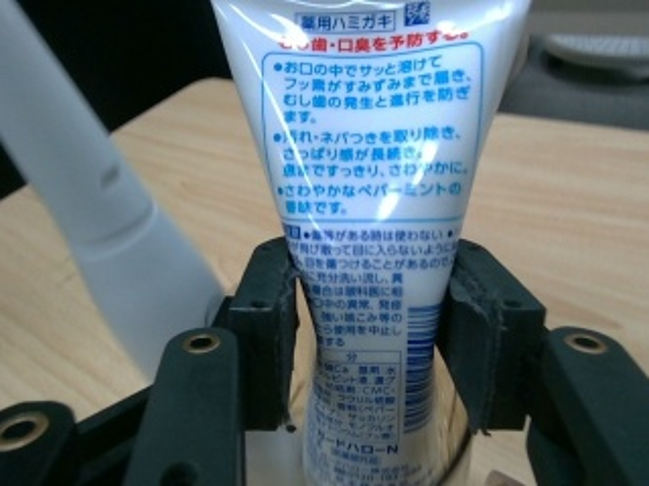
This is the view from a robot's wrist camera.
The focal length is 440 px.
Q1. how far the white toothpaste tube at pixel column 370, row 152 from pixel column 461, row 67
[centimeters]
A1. 2.2 cm

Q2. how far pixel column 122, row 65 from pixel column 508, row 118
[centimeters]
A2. 97.9 cm

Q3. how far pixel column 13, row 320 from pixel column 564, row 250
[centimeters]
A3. 34.5 cm

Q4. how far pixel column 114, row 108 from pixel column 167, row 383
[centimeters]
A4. 115.3 cm

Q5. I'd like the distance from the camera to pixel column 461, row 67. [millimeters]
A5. 78 mm

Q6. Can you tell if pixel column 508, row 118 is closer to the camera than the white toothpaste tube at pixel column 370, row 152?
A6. No

